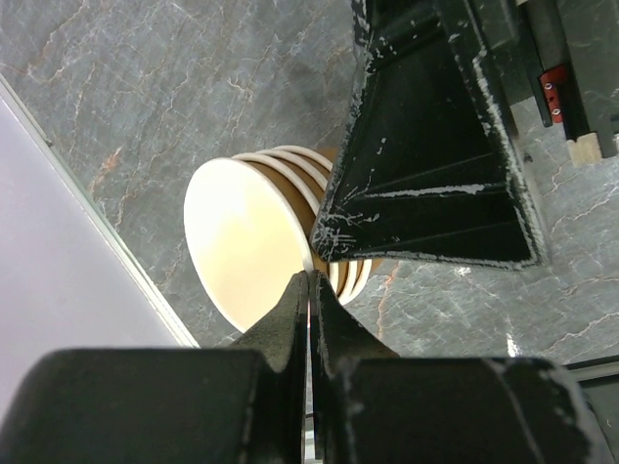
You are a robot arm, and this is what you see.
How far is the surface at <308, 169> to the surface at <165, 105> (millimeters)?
Around 203 mm, point to point.
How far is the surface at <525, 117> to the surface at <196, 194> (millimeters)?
Around 205 mm, point to point.
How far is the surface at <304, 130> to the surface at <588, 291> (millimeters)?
Around 236 mm, point to point.
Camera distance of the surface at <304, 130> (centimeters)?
It's about 29 cm away.
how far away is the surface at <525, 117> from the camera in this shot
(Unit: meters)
0.24 m from the camera.
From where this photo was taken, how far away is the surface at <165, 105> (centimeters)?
31 cm or so.
